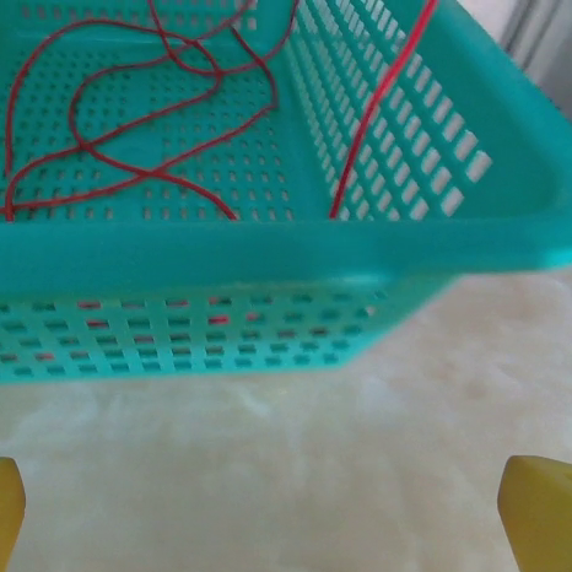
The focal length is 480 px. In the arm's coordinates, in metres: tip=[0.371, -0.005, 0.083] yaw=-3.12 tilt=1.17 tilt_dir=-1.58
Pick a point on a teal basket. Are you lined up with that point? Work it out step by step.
Teal basket: pixel (139, 282)
Going straight down, the gripper lands at: (243, 568)
Offset right in the image ≈ -0.024 m
Offset up in the image ≈ 0.022 m
Image right, in the arm's axes = (cos(yaw), sin(yaw)) = (cos(-3.12), sin(-3.12)) = (-1.000, -0.022)
Image up, in the arm's axes = (-sin(yaw), cos(yaw)) = (0.022, -1.000)
Move = offset right * image right + offset up * image up = -0.024 * (-1.000, -0.022) + 0.022 * (0.022, -1.000) = (0.024, -0.021) m
Target = tip + move = (0.371, -0.005) + (0.024, -0.021) = (0.395, -0.026) m
Distance to move = sqrt(0.024^2 + (-0.021)^2) = 0.032 m
Lined up (within 0.02 m)? 0.032 >= 0.02, so no
